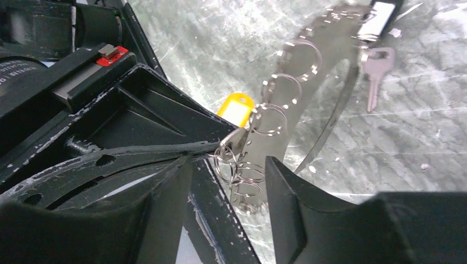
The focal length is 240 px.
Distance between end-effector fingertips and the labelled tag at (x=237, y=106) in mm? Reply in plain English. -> That's about 48 millimetres.
